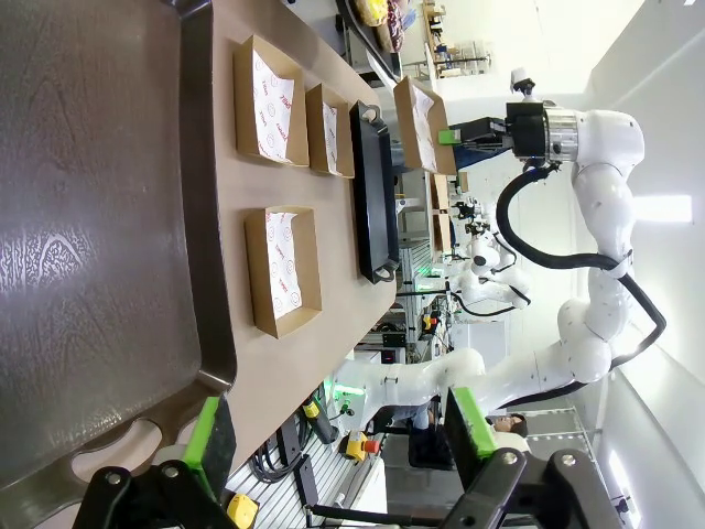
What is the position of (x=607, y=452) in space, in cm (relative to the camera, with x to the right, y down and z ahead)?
(255.3, 182.4, 310.3)

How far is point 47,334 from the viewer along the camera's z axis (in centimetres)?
19.2

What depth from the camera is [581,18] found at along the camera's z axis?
303.9 cm

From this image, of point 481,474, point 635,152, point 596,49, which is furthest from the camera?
point 596,49

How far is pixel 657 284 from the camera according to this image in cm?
254.9

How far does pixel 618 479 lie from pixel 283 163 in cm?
392.7

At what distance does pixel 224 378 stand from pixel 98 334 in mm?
134

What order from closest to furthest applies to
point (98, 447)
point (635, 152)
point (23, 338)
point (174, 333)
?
point (23, 338), point (98, 447), point (174, 333), point (635, 152)

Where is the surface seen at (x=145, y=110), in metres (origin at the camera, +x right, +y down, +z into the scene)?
(-0.165, -0.127, 0.273)

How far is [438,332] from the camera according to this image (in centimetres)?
276.7

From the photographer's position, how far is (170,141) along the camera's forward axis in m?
0.304

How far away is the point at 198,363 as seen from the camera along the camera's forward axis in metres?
0.336

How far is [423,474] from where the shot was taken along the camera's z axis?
3138 millimetres

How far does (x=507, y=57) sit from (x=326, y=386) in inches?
154.85

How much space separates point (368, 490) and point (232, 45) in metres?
1.188

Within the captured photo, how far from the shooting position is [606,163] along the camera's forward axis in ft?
1.693

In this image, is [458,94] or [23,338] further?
[458,94]

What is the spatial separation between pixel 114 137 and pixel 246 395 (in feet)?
0.954

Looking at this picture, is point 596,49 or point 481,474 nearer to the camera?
point 481,474

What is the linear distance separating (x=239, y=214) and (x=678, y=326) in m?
3.158

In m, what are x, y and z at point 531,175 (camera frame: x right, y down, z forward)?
(0.279, -0.145, 0.564)

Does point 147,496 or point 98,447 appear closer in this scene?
point 147,496

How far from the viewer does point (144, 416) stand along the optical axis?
26.3cm
